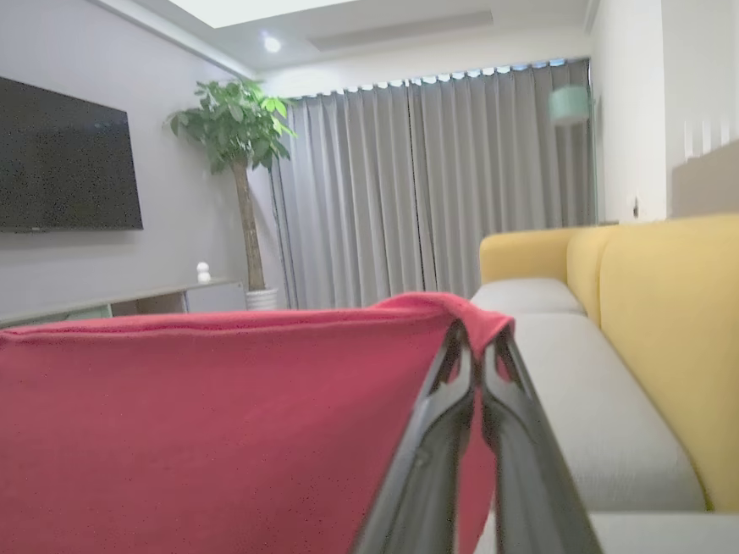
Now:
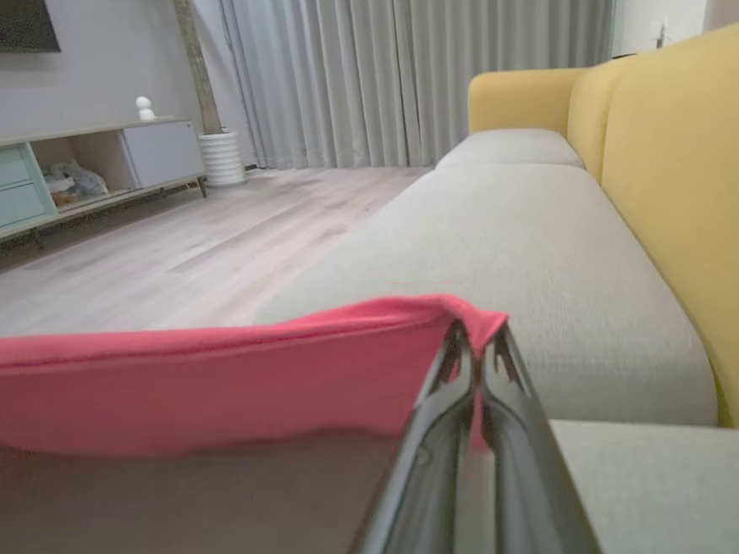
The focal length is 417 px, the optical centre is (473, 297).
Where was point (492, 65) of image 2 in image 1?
[497, 227]
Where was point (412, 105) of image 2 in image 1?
[430, 261]
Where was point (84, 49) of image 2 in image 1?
[161, 227]
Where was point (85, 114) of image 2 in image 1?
[154, 278]
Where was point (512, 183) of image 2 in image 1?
[527, 332]
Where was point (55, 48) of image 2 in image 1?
[139, 226]
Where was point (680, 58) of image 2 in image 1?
[645, 243]
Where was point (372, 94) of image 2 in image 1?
[395, 253]
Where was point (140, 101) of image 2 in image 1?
[200, 266]
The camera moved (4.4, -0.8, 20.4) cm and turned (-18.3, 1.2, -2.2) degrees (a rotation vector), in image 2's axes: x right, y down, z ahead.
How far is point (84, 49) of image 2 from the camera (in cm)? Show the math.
Match in image 1: (161, 227)
Lens distortion: too large to triangulate
Depth by eye ≈ 205.9 cm
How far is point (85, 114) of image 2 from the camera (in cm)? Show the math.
Match in image 1: (154, 278)
Lens distortion: too large to triangulate
Depth by eye ≈ 209.3 cm
